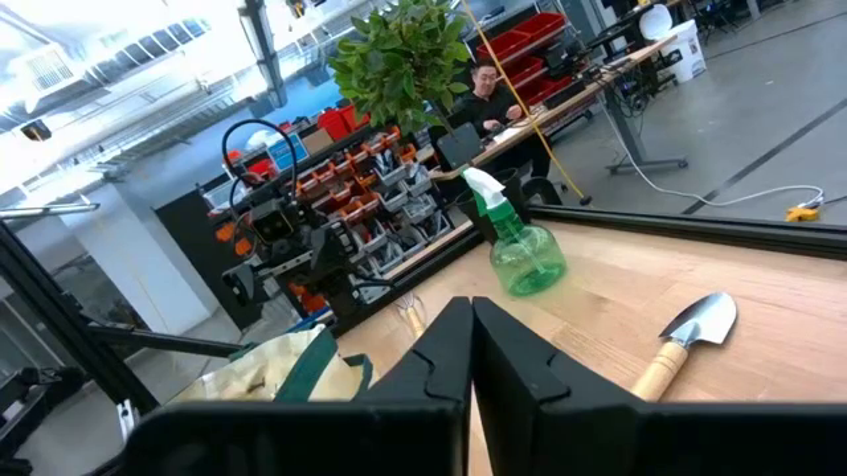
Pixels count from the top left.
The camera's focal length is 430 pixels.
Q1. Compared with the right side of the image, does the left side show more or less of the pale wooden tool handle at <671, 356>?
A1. less

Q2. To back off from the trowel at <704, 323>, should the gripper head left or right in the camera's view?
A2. left

